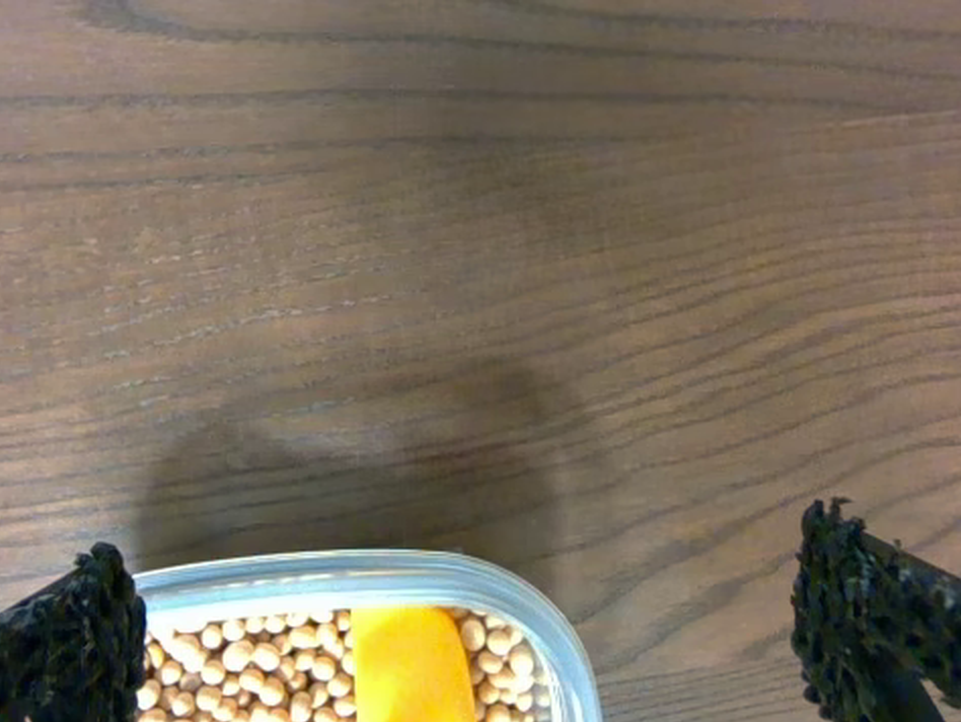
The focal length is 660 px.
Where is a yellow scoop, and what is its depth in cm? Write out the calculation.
Position in the image: (410, 660)
Endpoints: (357, 669), (467, 669)
Apparent size = 467 - 357 = 110 px
True size ≈ 2.9 cm
Depth = focal length * true size / apparent size = 660 * 2.9 / 110 = 17.4 cm
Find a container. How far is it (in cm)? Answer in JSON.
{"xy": [339, 579], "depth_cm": 16.2}
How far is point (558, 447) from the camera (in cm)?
23.8
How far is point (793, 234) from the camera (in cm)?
24.4
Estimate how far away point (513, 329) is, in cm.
23.7
